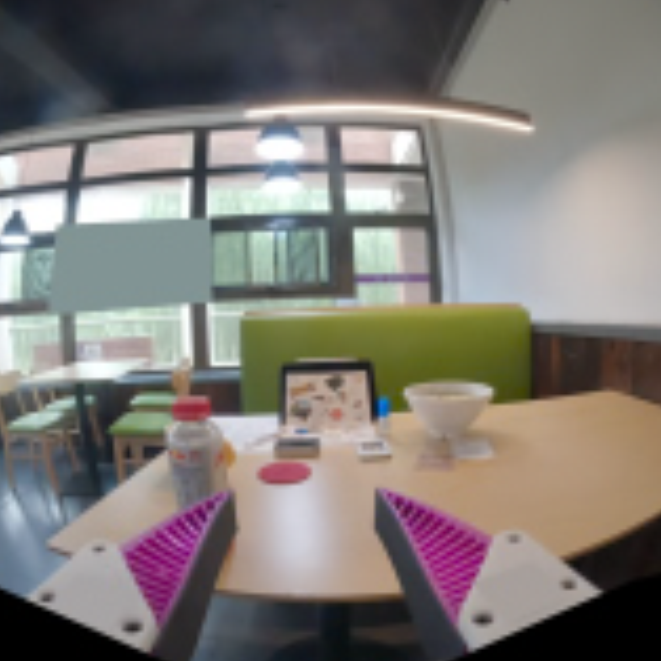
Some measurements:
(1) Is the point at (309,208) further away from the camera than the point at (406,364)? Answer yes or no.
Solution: yes
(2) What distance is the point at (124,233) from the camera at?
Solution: The depth is 3.04 m.
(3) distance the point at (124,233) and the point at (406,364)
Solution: It's about 2.95 m.
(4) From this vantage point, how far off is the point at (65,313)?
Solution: Depth: 2.84 m.
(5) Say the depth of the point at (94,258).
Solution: I'd estimate 2.95 m.
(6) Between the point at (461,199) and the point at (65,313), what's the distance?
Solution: Close to 3.76 m.
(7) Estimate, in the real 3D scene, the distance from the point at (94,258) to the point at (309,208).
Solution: Roughly 2.15 m.
